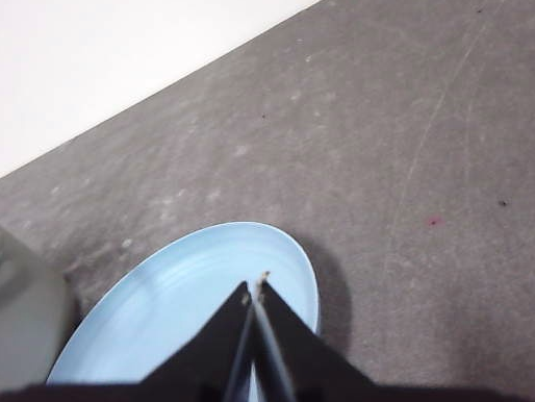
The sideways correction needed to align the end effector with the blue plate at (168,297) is 64 mm to the left.
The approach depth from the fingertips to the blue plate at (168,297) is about 188 mm.
